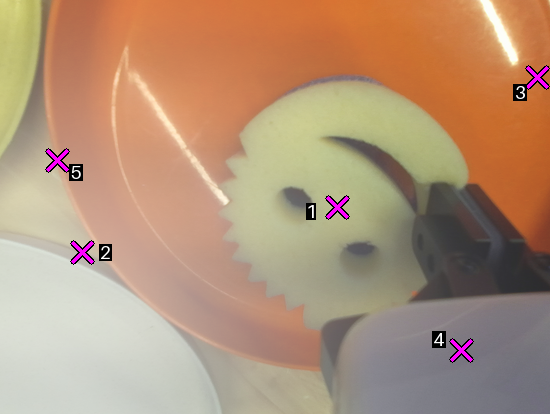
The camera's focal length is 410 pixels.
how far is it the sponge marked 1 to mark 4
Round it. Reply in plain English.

Approximately 10 cm.

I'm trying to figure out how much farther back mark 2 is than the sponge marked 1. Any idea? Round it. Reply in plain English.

About 6 cm.

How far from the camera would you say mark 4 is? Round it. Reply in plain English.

Estimated at 7 cm.

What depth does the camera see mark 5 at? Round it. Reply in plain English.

It's about 18 cm away.

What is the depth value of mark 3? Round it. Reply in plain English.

About 18 cm.

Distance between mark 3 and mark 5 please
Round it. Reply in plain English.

Around 22 cm.

